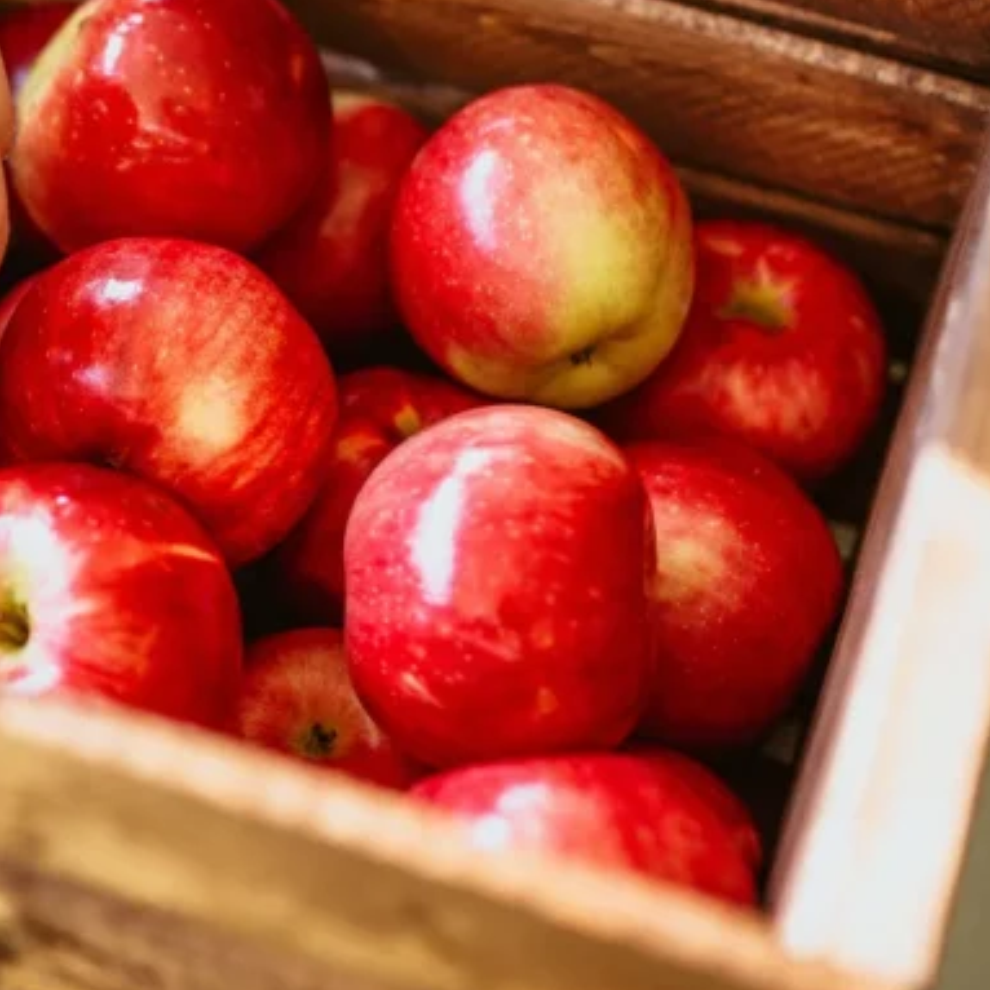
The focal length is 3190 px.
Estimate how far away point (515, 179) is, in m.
0.738
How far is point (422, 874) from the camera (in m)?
0.524
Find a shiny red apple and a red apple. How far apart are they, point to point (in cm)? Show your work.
Shiny red apple: pixel (502, 590), depth ≈ 65.1 cm
Red apple: pixel (71, 593), depth ≈ 65.6 cm
Gap in the image plane ≈ 8.8 cm
Depth gap = 65.6 − 65.1 = 0.5 cm
Distance = √(gap in the image plane² + depth gap²) = √(8.8² + 0.5²) = 8.8 cm
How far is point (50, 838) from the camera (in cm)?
55.1
